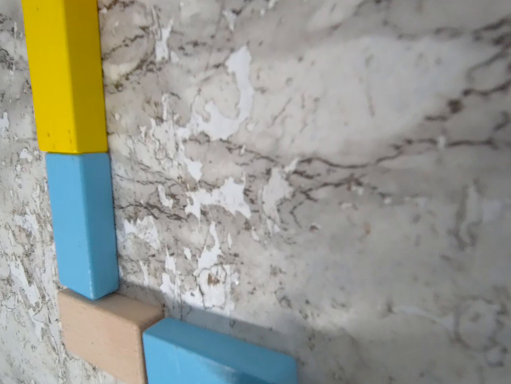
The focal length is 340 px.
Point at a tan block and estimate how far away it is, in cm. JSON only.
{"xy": [105, 324], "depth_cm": 14.5}
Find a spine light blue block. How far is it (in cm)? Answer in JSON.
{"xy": [217, 376], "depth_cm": 11.0}
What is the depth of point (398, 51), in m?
0.076
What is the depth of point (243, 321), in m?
0.118
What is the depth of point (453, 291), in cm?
7.8
